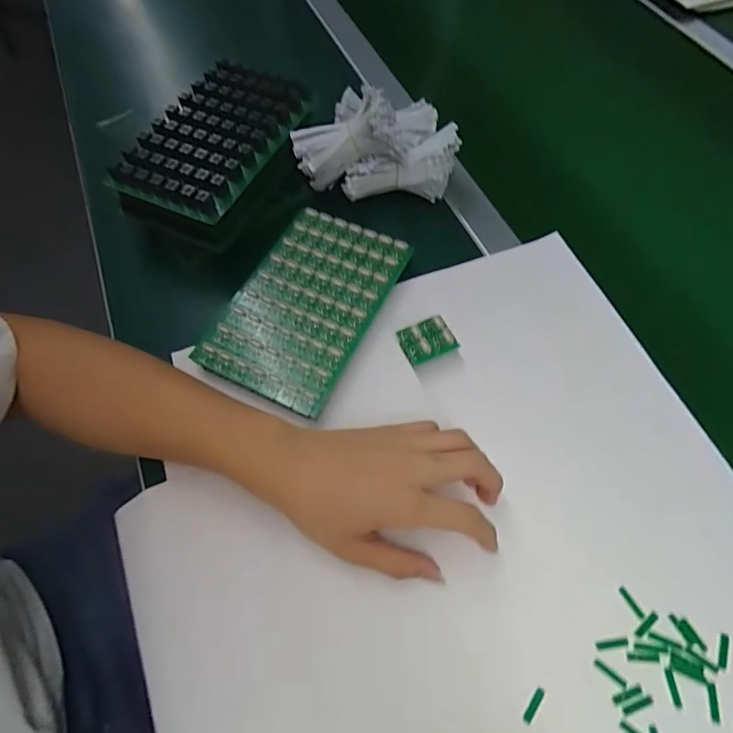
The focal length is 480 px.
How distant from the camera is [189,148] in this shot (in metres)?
0.428

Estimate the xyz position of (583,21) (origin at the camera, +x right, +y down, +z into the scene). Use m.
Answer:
(0.388, -0.616, 0.864)

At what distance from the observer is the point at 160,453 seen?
34.9cm

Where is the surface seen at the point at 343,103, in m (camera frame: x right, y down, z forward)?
(-0.023, -0.269, 0.493)

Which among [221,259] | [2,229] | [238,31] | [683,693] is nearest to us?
[683,693]

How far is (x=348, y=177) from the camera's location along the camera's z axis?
0.466 meters

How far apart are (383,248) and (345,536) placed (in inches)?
10.28

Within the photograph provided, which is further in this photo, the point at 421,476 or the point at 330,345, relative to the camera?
the point at 330,345

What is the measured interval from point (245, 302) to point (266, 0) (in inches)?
29.38

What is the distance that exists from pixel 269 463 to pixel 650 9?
87.5 cm

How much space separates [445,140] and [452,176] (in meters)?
0.037

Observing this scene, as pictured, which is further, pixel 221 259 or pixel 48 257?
pixel 48 257

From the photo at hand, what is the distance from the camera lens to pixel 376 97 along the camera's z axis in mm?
426

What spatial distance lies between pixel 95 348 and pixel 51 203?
51.0 cm

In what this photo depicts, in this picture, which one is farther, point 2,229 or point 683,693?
point 2,229

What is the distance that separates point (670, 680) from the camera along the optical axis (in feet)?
0.990

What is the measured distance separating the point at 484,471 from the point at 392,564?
8.7 cm

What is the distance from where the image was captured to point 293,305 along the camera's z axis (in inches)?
16.67

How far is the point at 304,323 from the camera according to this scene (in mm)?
414

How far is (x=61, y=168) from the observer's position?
70.5 centimetres

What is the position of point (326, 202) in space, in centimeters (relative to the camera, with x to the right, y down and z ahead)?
(-4.2, -17.3, 51.0)

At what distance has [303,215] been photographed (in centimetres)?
47.0

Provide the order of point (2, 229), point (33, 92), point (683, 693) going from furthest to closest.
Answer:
point (2, 229), point (33, 92), point (683, 693)
